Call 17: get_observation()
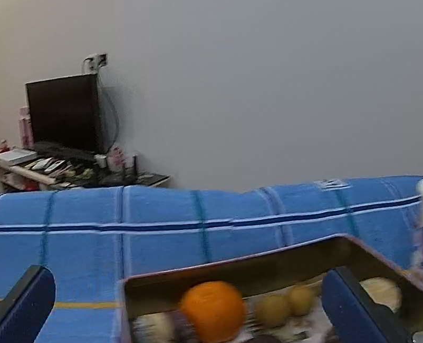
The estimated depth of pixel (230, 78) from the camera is 4.4 feet.
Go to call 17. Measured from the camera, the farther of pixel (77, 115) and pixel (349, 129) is pixel (77, 115).
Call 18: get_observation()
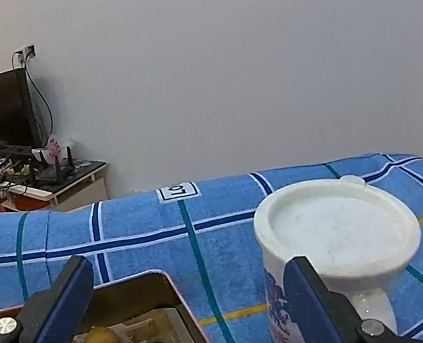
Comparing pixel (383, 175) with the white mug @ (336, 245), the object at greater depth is pixel (383, 175).
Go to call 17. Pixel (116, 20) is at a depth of 5.2 feet.
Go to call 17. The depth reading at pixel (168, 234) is 1.0 feet.
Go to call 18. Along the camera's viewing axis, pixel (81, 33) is 4.3 feet out.
